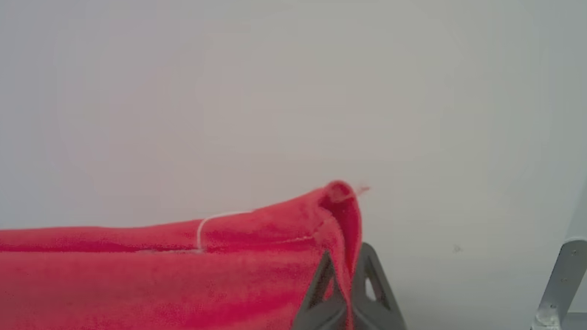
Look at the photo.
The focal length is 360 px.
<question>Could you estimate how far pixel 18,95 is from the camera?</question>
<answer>364 mm</answer>
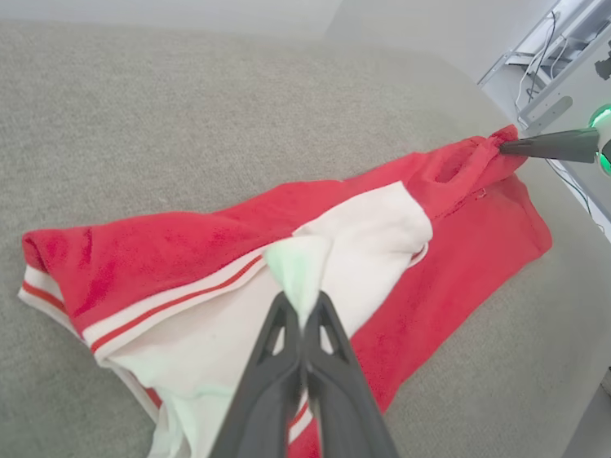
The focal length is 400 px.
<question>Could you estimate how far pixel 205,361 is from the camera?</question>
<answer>178 mm</answer>
